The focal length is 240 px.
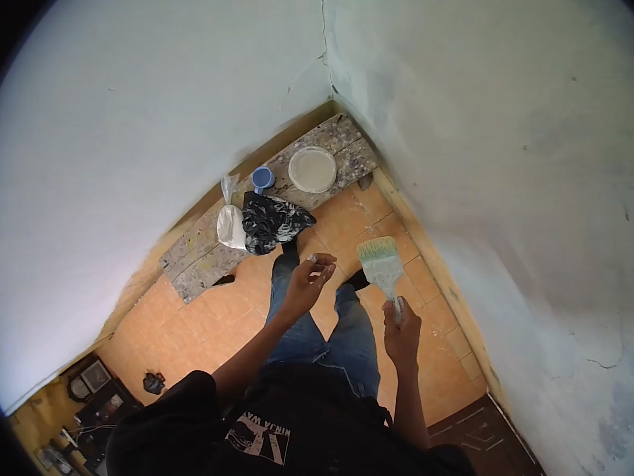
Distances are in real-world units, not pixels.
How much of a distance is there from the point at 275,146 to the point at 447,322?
4.594 ft

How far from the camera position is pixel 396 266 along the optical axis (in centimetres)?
39.4

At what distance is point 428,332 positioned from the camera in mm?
1355

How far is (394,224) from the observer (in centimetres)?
127.3

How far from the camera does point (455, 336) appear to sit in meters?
1.326

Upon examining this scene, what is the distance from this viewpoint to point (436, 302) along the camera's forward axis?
1.317m

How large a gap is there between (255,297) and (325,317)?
453mm

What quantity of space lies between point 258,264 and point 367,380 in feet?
3.391

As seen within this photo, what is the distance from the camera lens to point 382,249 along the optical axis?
1.318 ft

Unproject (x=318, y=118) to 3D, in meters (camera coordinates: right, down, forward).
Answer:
(-0.003, -0.505, 0.945)

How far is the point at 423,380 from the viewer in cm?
139.7

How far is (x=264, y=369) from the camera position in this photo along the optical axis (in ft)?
1.672

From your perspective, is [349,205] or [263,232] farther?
[349,205]

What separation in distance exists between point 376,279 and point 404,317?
0.086 metres

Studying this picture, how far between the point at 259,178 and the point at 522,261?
805 mm

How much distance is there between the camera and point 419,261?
1316mm

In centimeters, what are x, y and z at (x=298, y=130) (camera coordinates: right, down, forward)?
(-8.4, -44.1, 93.7)

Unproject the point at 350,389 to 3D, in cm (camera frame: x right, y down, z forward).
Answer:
(7.0, 34.8, 47.9)

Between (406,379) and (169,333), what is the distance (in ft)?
6.174
